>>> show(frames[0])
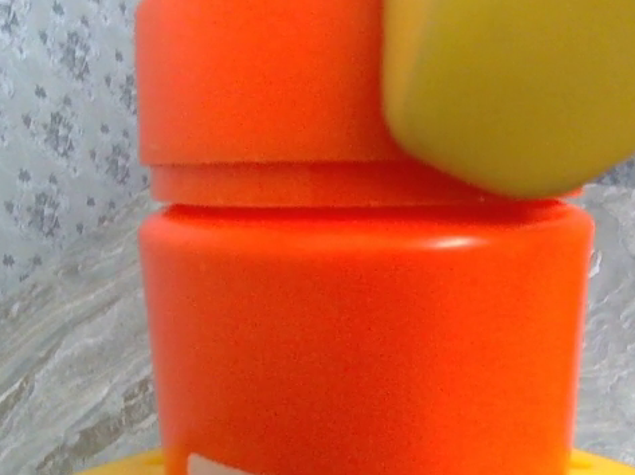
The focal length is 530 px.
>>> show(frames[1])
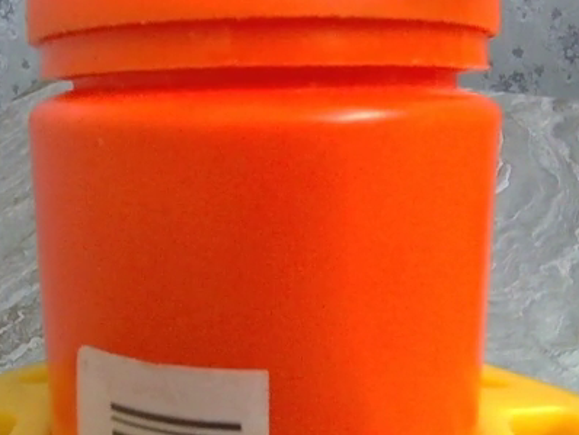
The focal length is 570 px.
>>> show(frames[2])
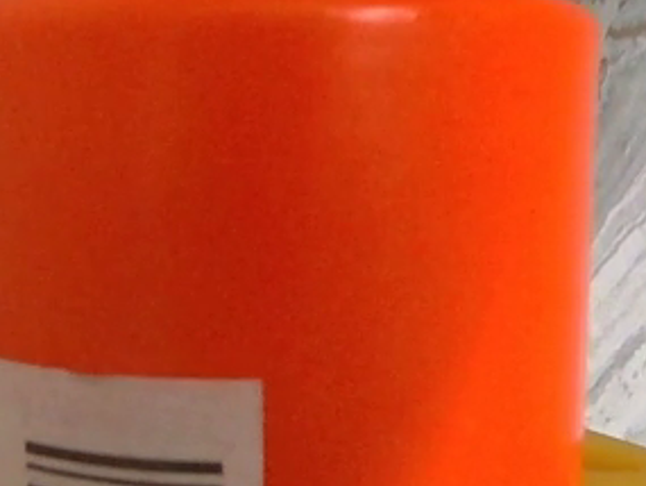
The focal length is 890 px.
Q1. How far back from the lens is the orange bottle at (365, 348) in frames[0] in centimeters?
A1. 4

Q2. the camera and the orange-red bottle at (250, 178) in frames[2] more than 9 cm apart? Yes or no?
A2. No

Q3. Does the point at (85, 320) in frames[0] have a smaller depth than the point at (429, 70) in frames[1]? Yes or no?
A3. No

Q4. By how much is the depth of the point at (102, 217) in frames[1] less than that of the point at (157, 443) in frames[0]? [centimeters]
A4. 32

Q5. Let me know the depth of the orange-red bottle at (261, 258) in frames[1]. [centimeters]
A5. 4

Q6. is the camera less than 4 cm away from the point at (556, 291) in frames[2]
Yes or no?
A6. No

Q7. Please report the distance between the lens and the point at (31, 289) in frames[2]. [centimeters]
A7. 5

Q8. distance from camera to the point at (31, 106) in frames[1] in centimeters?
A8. 61

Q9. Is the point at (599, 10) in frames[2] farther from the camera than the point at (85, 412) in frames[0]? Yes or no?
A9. No

